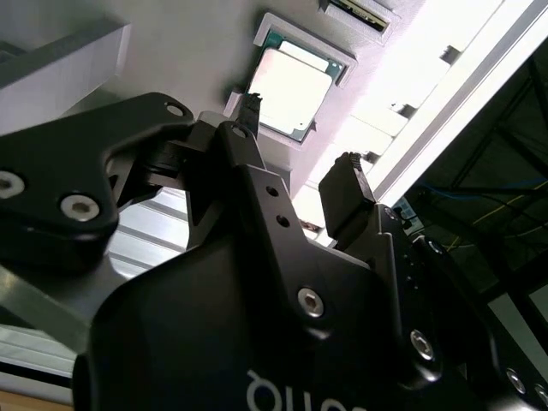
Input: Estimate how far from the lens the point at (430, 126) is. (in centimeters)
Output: 22.9 cm
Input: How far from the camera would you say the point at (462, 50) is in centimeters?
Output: 19.9 cm
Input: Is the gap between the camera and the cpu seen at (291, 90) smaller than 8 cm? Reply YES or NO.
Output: NO
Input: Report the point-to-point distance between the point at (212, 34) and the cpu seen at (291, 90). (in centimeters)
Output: 5.5 cm
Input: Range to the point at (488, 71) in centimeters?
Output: 20.4 cm
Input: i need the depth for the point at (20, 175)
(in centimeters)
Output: 6.2 cm
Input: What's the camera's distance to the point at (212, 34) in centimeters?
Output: 19.3 cm
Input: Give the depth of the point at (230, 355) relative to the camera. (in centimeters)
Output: 6.0 cm
